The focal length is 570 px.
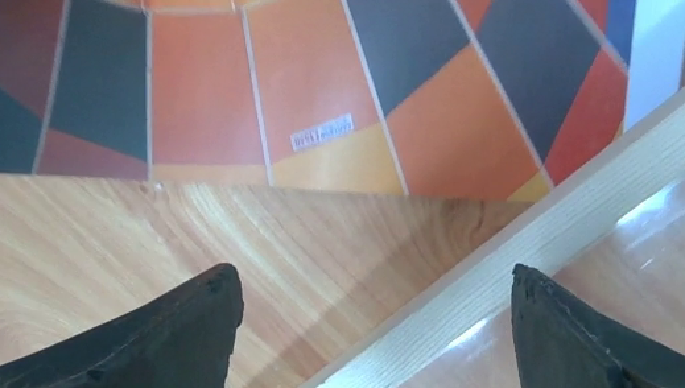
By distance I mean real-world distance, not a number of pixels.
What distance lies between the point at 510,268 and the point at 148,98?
149 mm

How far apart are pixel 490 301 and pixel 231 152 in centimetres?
11.1

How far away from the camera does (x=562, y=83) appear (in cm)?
18.7

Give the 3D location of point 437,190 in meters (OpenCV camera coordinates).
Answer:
(0.035, -0.001, 0.202)

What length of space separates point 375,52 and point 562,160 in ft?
0.247

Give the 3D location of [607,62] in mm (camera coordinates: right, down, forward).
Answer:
(89, -44, 182)

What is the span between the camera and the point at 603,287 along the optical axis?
19.8cm

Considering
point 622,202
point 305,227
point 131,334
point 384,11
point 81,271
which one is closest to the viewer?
point 131,334

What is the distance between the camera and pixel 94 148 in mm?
232

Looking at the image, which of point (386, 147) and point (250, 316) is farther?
point (250, 316)

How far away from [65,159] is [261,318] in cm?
10.1

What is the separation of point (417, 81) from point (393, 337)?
0.088 meters

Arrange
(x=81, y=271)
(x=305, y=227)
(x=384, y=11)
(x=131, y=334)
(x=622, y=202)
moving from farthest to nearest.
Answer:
(x=81, y=271) → (x=305, y=227) → (x=384, y=11) → (x=622, y=202) → (x=131, y=334)

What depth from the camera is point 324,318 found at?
22.7 centimetres

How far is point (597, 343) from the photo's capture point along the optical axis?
0.285 ft

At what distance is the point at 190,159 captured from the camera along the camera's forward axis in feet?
0.736

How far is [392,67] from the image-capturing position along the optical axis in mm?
199

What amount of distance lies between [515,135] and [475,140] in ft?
0.045

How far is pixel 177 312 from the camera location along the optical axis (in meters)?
0.112

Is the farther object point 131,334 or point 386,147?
point 386,147

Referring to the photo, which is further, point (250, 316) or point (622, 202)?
point (250, 316)

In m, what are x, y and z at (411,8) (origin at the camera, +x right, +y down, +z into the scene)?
(0.024, -0.064, 0.195)

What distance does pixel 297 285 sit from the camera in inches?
8.93
